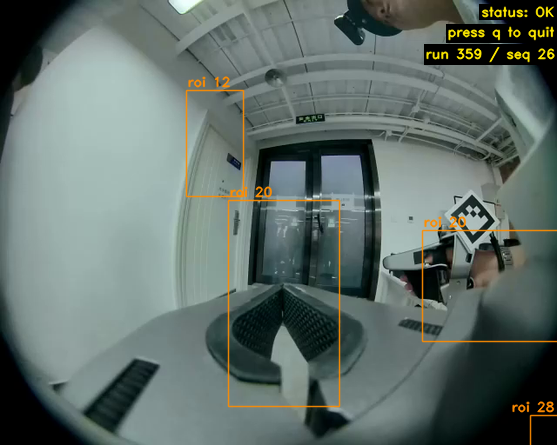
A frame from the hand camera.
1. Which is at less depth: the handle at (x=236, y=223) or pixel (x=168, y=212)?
pixel (x=168, y=212)
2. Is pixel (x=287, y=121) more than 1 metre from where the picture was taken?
Yes
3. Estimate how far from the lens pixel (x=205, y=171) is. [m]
1.23
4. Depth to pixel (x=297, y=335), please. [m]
0.08
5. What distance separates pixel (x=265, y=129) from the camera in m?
1.72
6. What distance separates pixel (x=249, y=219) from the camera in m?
2.01
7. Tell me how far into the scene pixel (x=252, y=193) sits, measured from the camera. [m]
2.07
